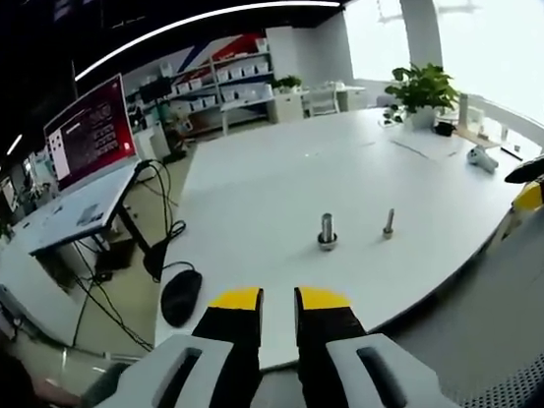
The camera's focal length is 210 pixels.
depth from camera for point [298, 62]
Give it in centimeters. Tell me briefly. The z-distance from the camera to point [298, 62] is 451.8 centimeters.
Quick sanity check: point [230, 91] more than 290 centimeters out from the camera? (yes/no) Yes
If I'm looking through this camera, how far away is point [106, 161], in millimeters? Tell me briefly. The z-distance from the camera to point [106, 161] is 410 millimeters.
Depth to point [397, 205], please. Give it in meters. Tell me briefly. Point [397, 205] sits 0.407 meters from the camera.
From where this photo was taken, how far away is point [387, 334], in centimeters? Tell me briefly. In this image, the depth of point [387, 334] is roughly 21.1 centimeters.
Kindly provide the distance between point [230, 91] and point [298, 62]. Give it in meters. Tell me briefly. The distance of point [230, 91] from point [298, 62] is about 1.972 meters.
